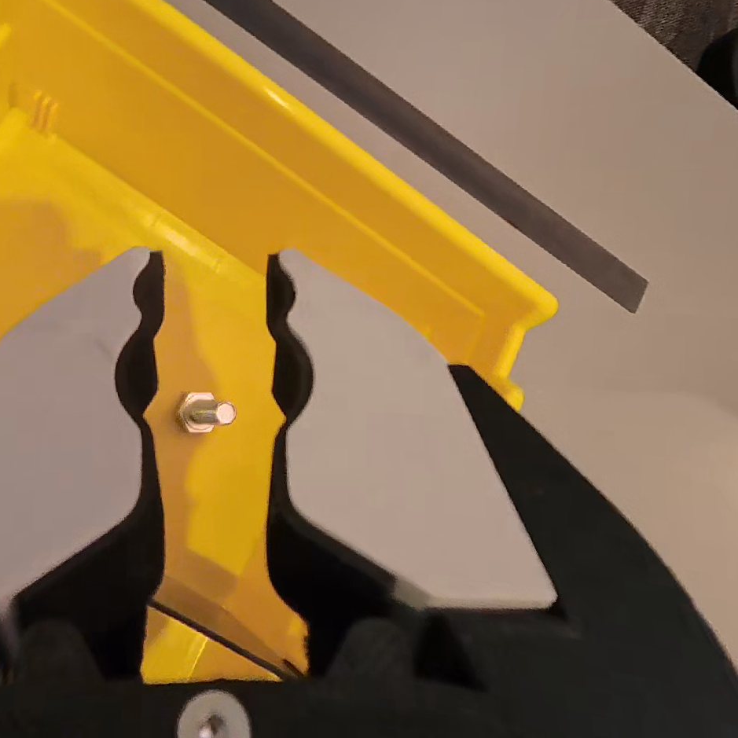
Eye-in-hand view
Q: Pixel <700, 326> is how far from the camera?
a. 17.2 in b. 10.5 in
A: a
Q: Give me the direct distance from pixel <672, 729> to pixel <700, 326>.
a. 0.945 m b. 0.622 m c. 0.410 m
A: c
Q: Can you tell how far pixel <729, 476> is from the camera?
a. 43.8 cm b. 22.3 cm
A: a
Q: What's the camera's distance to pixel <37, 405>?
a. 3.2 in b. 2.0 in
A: a
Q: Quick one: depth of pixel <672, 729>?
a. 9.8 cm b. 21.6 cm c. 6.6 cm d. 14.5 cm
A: c
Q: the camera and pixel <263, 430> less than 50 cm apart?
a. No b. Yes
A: b
